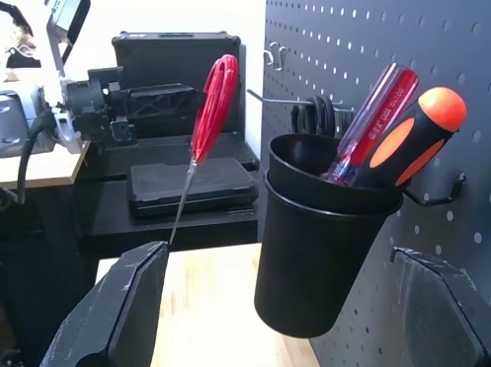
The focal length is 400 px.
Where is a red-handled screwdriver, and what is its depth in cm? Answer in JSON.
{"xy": [414, 138], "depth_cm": 18.0}
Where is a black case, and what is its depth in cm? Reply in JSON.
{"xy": [152, 58], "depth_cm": 139.8}
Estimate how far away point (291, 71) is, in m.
0.495
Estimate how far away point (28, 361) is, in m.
1.058
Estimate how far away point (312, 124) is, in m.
0.352
